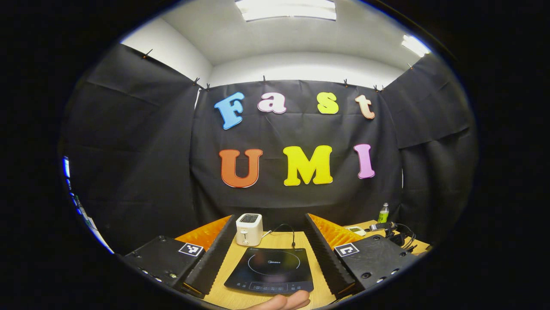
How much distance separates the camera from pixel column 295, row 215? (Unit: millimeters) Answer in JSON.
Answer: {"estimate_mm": 852}
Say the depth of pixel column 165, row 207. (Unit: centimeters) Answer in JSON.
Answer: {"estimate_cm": 61.4}
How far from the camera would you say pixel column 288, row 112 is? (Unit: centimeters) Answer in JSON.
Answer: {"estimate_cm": 98.0}
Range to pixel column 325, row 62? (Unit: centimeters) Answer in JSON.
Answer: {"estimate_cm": 118.2}
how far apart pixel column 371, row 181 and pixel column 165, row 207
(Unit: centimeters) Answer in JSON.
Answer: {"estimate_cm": 146.1}
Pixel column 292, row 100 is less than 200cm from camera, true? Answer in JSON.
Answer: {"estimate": true}
